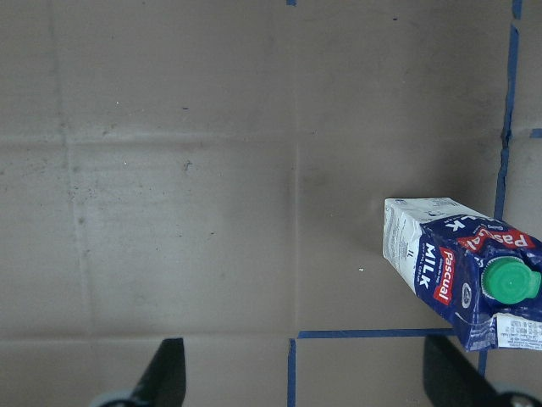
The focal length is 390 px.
Please report the distance between the lens and the point at (398,45). Measure in inches. A rough figure will do. -> 16 in.
Next, the distance between the point at (100,220) and the point at (264,236). Measure in inches. A rough figure will do. -> Best guess: 7 in.
Tell me the distance from the camera to the point at (410,238). Measure in inches. A rough figure will do. -> Maybe 14 in.
